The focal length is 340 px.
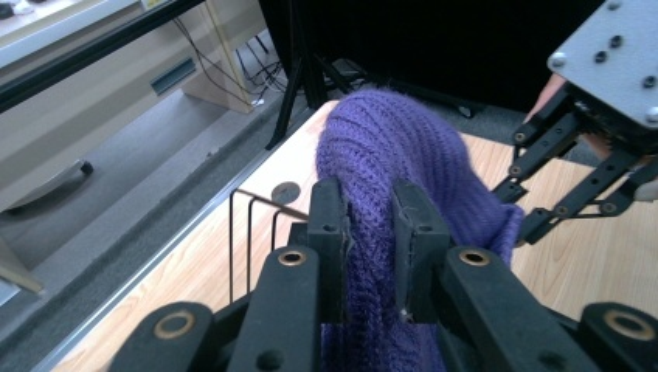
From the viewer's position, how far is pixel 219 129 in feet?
5.535

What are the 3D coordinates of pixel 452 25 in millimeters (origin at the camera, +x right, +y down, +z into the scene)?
(460, -590, 1231)

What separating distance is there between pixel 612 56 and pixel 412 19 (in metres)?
1.323

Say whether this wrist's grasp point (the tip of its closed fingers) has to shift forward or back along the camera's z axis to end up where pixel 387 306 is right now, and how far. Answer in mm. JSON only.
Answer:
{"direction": "back", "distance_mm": 21}

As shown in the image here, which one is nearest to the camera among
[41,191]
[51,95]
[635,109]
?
[635,109]

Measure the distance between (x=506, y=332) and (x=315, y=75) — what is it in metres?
1.588

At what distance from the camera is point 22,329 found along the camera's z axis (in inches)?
44.28

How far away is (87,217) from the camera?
142.7cm

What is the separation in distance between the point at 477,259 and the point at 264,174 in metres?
0.539

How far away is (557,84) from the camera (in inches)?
8.05

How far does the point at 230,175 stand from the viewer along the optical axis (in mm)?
1446

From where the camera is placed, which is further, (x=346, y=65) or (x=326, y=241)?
(x=346, y=65)

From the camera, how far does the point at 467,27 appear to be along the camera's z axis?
119.8 cm

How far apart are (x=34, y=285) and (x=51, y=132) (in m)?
0.563

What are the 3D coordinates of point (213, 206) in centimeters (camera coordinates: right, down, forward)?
(-45.7, 8.7, 134.3)

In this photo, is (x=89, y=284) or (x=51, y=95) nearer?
(x=51, y=95)

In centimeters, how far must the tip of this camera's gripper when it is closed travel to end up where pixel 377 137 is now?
2.4

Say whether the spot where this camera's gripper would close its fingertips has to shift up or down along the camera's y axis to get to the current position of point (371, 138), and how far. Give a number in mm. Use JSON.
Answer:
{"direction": "up", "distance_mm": 22}

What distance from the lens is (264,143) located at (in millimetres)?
1558

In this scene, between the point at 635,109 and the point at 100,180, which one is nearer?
the point at 635,109

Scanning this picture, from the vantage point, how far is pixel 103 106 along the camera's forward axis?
3.934 feet

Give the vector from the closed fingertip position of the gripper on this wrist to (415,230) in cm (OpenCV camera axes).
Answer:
(0.9, 0.4, -3.5)

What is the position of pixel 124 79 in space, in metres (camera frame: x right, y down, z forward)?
(-0.745, -0.388, 1.224)

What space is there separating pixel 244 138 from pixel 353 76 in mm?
633

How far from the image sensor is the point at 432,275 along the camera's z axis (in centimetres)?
7.8

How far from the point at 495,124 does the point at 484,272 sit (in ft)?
5.024

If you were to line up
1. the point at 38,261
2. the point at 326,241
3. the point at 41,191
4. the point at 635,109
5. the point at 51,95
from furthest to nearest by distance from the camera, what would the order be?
the point at 41,191
the point at 38,261
the point at 51,95
the point at 635,109
the point at 326,241
